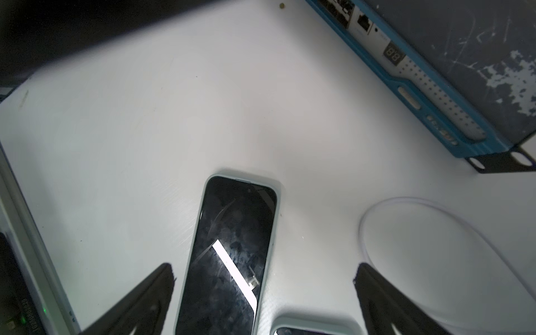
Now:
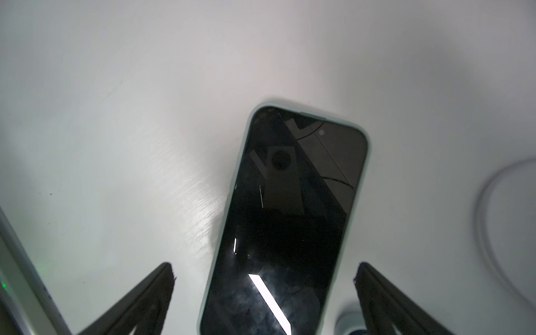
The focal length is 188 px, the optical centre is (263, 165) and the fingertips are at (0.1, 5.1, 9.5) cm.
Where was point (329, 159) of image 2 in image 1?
[255, 204]
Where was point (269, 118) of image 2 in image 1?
[217, 183]
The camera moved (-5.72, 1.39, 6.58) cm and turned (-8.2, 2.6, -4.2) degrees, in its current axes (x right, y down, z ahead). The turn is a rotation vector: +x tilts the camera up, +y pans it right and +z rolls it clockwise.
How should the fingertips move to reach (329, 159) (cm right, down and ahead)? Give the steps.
Match in image 1: (255, 204)
Lens distortion: small
Corrected for the turn = (255, 204) rotated by (8.2, -2.6, 4.2) degrees = (245, 176)
Disparity in x = 245 - 329 = -84 px
Pixels from centre = 245 - 263 = -18 px
Depth = (focal length * move right - pixels from centre * move ahead) / disparity = (188 * (-5.72) - (-18) * 6.58) / (-84) = (-1075.36 - (-118.44)) / (-84) = -956.92 / (-84) = 11.4 cm
Right of the camera = (x - centre x) * depth / focal length = (329 - 263) * 11.4 / 188 = 4.0 cm
Down from the camera = (y - centre y) * depth / focal length = (159 - 165) * 11.4 / 188 = -0.4 cm
From the fingertips = (right, down, depth) - fingertips = (4.0, -0.4, 11.4) - (0.1, 5.1, 9.5) = (3.9, -5.5, 1.9) cm
Would the fingertips close on that exact spot? no
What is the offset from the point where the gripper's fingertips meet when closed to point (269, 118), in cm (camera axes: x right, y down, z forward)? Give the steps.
Match in image 1: (217, 183)
Lens distortion: small
Corrected for the turn = (217, 183) rotated by (8.2, -2.6, 4.2) degrees = (208, 152)
Disparity in x = 208 - 269 = -61 px
Pixels from centre = 208 - 263 = -55 px
Depth = (focal length * move right - pixels from centre * move ahead) / disparity = (188 * (-5.72) - (-55) * 6.58) / (-61) = (-1075.36 - (-361.9)) / (-61) = -713.46 / (-61) = 11.7 cm
Right of the camera ~ 0.4 cm
Down from the camera ~ -2.7 cm
From the fingertips = (right, down, depth) - fingertips = (0.4, -2.7, 11.7) - (0.1, 5.1, 9.5) = (0.3, -7.8, 2.2) cm
Would the fingertips close on that exact spot? no
